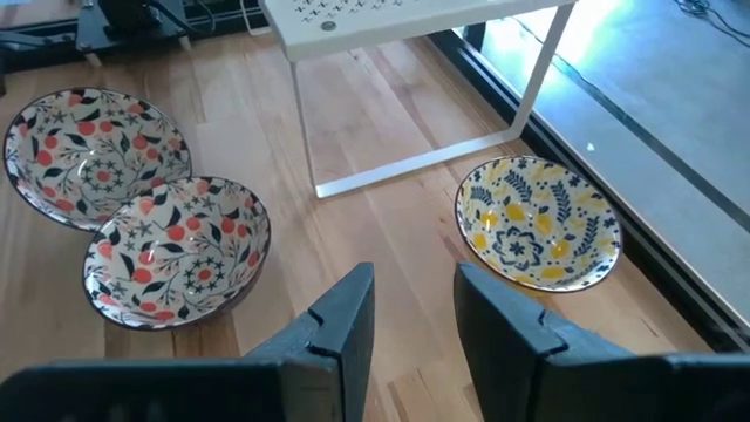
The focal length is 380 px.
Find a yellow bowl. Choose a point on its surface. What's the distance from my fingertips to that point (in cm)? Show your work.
Where the fingertips would meet: pixel (419, 276), depth ≈ 10.9 cm
Yellow bowl: pixel (538, 223), depth ≈ 32.3 cm
Ahead = object depth − fingertip depth = 32.3 − 10.9 = 21.4 cm
Right of the fingertips ≈ 12.2 cm
Down from the fingertips ≈ -0.9 cm
Distance = √(ahead² + right² + down²) = √(21.4² + 12.2² + (-0.9)²) = 24.6 cm
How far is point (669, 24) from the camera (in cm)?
224.2
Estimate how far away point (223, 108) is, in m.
0.424
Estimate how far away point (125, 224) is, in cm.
27.4
